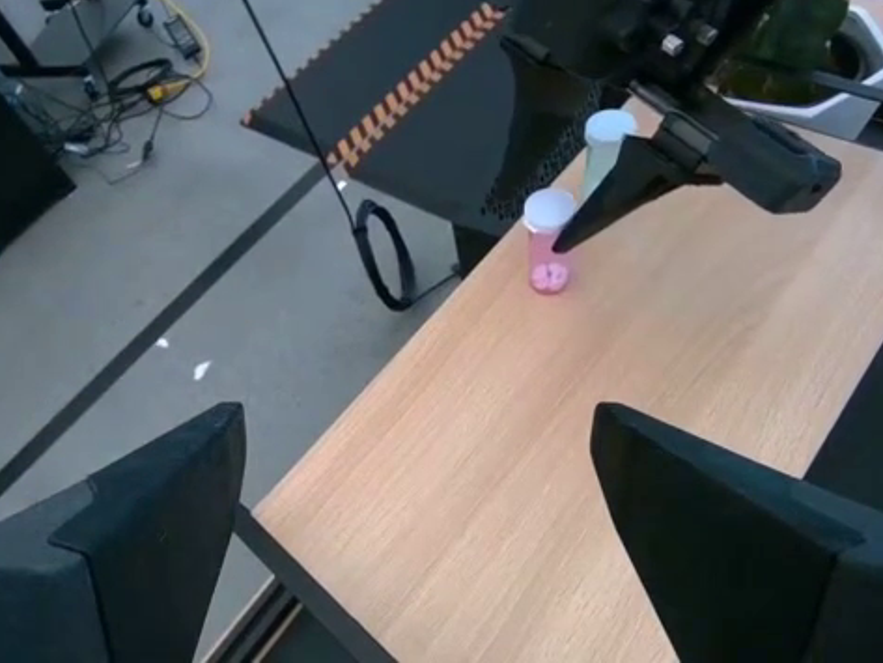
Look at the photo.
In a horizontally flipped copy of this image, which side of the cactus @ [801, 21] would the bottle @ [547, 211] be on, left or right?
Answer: right
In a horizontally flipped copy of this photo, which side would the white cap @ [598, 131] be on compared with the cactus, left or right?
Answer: right
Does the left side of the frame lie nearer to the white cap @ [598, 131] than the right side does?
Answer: no
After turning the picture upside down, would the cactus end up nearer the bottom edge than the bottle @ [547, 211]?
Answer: yes
